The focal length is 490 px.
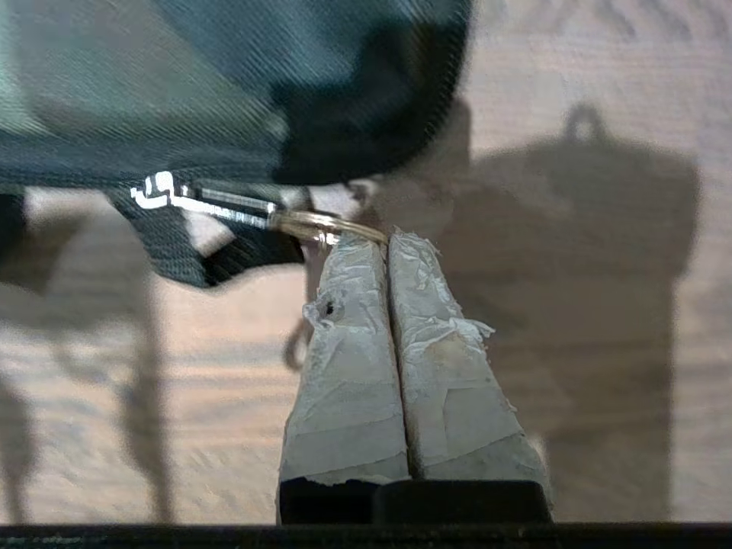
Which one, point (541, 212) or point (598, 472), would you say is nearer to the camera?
point (541, 212)

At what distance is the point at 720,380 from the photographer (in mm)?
339

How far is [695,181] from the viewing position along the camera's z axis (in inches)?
11.59

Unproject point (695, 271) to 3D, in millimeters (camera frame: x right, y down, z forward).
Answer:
(203, -2, 312)

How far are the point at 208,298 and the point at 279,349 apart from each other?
0.176 ft

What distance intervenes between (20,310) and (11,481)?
0.421 ft

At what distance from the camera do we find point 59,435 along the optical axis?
0.309 meters

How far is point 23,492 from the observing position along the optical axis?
320mm

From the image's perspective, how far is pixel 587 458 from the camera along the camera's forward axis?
35.1cm

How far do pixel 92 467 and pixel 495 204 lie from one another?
310 millimetres

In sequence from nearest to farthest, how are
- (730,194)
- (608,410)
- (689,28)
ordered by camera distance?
(689,28)
(730,194)
(608,410)

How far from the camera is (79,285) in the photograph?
27.9 centimetres

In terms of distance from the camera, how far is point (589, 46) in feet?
0.872

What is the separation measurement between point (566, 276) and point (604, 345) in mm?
57

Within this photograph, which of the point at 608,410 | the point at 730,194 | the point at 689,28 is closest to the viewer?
the point at 689,28

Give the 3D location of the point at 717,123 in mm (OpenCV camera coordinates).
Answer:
(198, -85, 285)

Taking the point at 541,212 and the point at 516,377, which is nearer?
the point at 541,212

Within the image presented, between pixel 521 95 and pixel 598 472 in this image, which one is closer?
pixel 521 95

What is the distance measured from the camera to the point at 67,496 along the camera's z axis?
1.062 ft

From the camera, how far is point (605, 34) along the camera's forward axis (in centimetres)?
26.5

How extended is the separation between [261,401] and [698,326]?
0.286m

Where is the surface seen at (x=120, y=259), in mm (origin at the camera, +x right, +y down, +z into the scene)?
(-142, -9, 277)

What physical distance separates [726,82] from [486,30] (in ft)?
0.456
